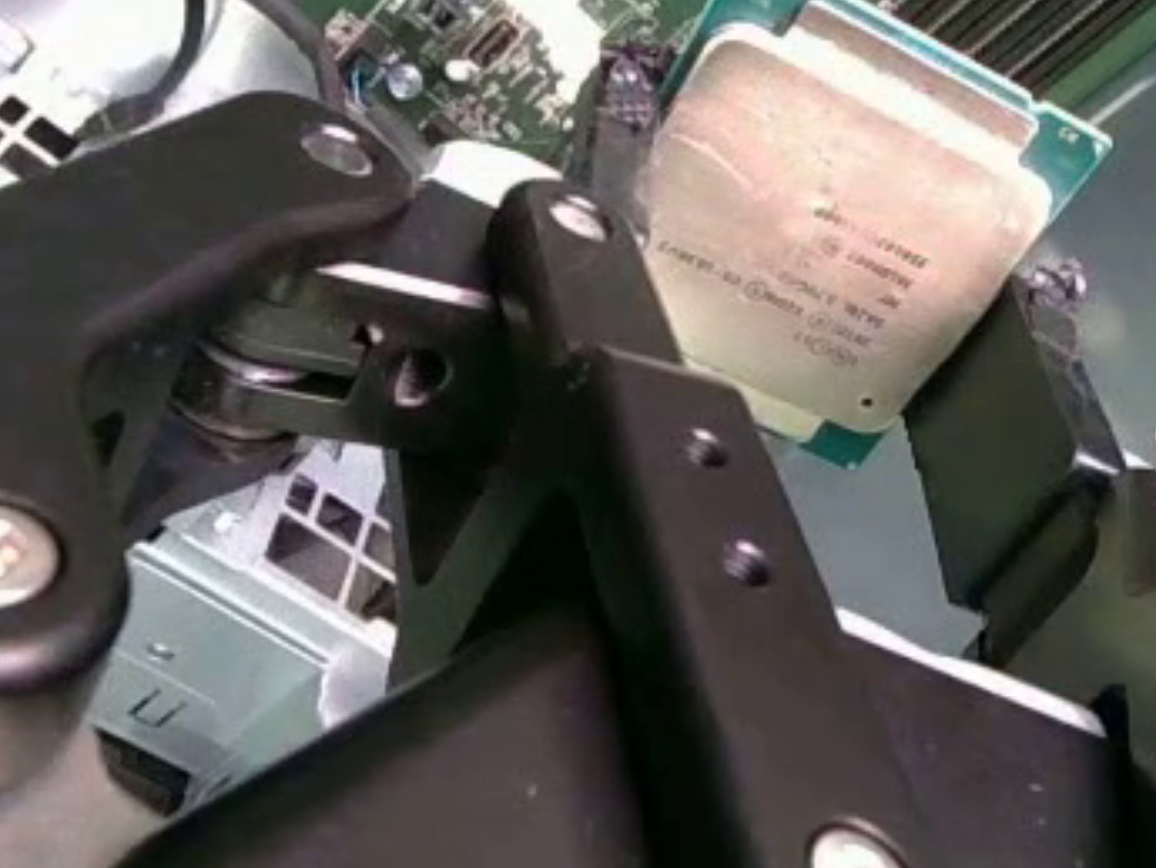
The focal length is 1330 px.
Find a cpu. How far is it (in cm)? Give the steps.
Position in the image: (856, 192)
Edges: (657, 125), (988, 308)
Size in the image = sqrt((988 - 657)^2 + (308 - 125)^2) = 378 px
True size: about 4.3 cm
Distance from the camera = focal length * true size / size in the image = 1330 * 4.3 / 378 = 15.1 cm
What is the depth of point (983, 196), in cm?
14.5
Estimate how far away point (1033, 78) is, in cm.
29.3
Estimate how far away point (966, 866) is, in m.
0.076
